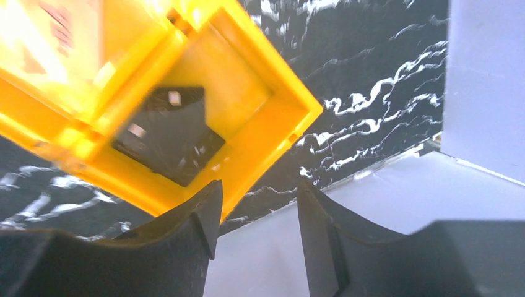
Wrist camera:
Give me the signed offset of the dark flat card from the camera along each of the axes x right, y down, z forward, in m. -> -0.095, -0.014, 0.258
